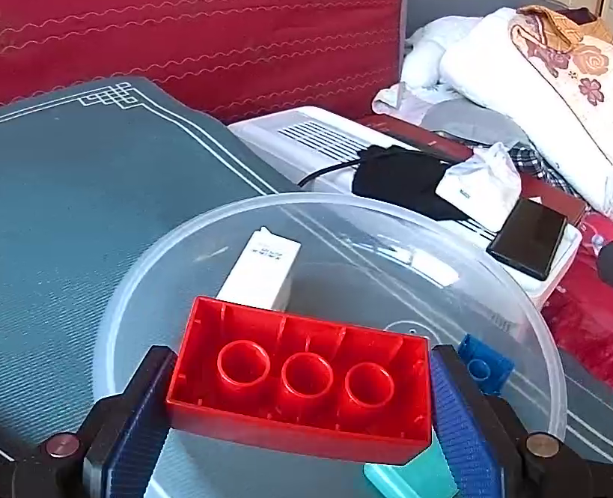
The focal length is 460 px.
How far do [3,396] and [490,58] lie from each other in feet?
3.74

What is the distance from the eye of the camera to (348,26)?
0.93 meters

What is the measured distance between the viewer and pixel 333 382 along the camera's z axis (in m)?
0.11

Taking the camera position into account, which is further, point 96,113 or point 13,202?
point 96,113

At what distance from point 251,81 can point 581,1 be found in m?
2.92

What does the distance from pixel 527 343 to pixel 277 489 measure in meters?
0.15

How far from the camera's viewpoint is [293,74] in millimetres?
875

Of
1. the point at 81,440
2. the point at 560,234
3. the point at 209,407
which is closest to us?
the point at 81,440

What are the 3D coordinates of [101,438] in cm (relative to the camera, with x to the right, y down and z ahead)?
(-3.8, 3.5, 7.4)

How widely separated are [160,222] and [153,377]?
23.6 cm

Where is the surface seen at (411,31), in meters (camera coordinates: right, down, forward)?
(0.322, -0.657, 1.266)

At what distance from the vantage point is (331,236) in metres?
0.29

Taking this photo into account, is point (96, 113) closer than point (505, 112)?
Yes

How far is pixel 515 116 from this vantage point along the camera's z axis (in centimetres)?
97.0

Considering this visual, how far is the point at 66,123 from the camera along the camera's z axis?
1.419 feet

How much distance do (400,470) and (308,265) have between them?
143 mm

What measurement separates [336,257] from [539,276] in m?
0.29

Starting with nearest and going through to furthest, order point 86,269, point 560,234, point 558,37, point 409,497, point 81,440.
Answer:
point 81,440, point 409,497, point 86,269, point 560,234, point 558,37

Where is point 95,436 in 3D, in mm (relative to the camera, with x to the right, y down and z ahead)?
(-39, 35, 75)

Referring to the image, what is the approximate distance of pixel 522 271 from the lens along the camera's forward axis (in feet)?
1.54

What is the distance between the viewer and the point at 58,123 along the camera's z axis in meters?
0.43

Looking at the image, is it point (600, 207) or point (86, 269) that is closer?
point (86, 269)

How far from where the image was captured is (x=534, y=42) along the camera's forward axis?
1007 mm
